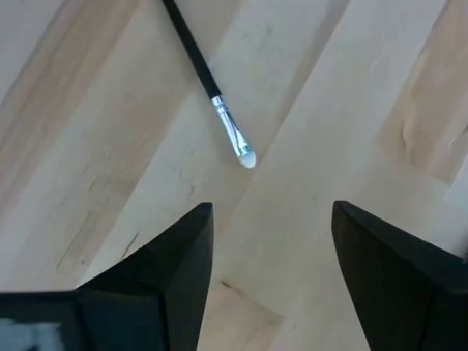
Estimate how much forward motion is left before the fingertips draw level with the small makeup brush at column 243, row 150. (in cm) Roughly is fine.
5 centimeters.
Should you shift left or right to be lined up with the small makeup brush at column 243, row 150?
Left.
